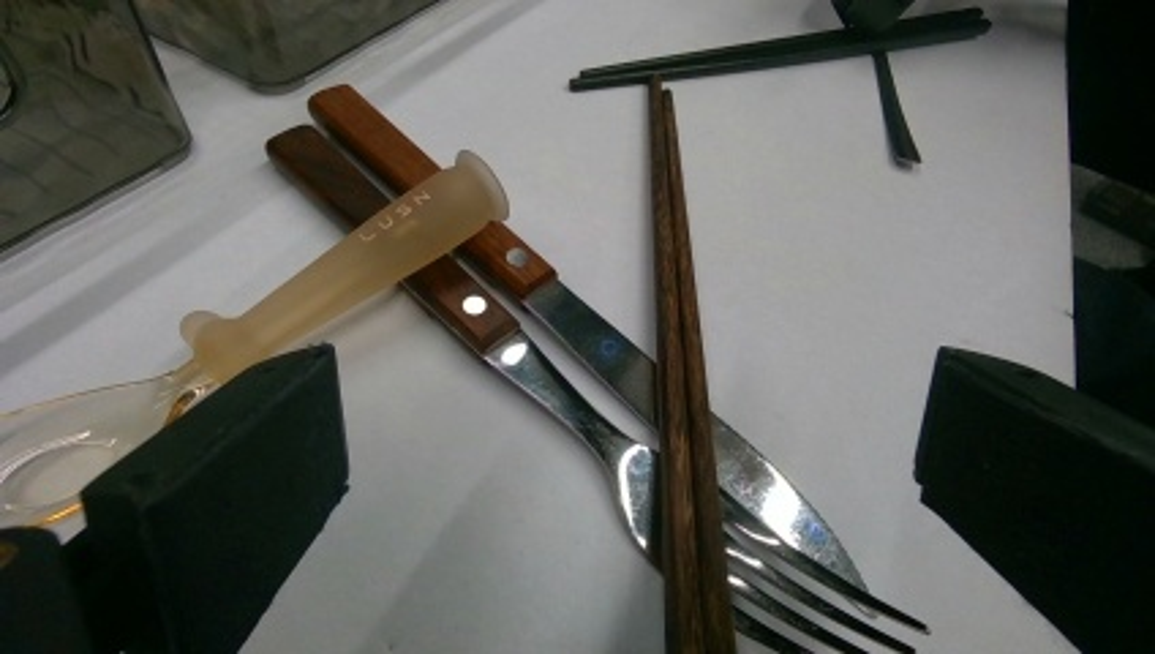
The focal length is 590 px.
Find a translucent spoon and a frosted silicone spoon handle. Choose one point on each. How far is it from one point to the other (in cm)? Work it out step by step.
Translucent spoon: pixel (66, 437), depth ≈ 12.3 cm
Frosted silicone spoon handle: pixel (442, 211), depth ≈ 14.3 cm
Difference across the image ≈ 9.1 cm
Depth difference = 14.3 − 12.3 = 2.0 cm
Distance = √(difference across the image² + depth difference²) = √(9.1² + 2.0²) = 9.3 cm
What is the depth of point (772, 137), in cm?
22.6
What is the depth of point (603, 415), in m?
0.140
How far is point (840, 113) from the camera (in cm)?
24.4
